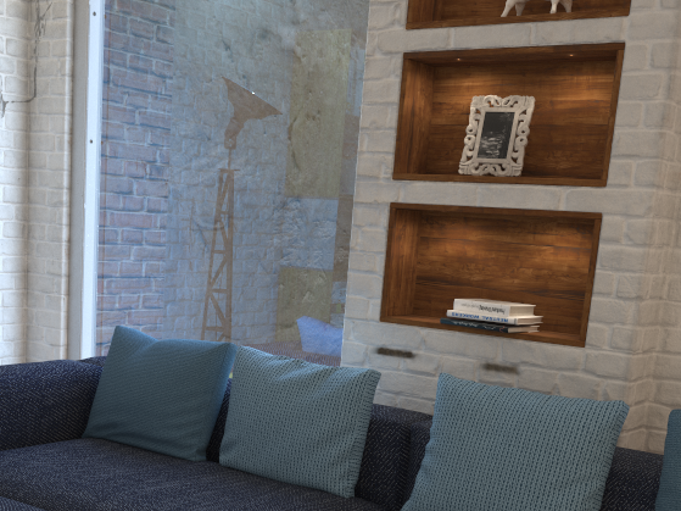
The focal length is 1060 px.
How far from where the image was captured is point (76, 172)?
14.9ft

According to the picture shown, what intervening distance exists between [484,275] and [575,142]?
0.47 meters

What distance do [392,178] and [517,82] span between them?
457mm

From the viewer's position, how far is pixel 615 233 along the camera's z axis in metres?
3.04

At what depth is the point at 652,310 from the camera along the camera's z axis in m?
3.08

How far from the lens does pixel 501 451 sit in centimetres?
272

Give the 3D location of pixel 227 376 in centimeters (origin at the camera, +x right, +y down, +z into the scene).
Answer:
(-37, 39, 343)

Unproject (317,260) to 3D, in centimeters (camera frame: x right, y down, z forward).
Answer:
(-8, 2, 393)

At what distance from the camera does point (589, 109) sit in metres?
3.28

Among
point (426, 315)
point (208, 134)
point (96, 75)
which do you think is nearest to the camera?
point (426, 315)

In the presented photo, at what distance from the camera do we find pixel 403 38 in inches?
135

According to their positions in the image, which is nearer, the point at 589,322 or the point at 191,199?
the point at 589,322

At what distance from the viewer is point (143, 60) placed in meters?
4.42

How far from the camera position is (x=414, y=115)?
3485 millimetres

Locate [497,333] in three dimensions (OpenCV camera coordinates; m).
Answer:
(0.47, 0.23, 3.23)

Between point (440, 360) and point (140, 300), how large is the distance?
1.59 metres

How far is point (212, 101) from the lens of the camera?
166 inches

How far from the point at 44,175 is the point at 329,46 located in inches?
57.1

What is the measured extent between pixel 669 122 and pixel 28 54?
2788 mm

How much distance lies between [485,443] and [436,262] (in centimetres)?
91

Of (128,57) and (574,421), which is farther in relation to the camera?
(128,57)

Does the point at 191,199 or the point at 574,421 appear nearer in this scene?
the point at 574,421

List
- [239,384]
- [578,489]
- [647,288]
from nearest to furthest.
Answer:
[578,489], [647,288], [239,384]
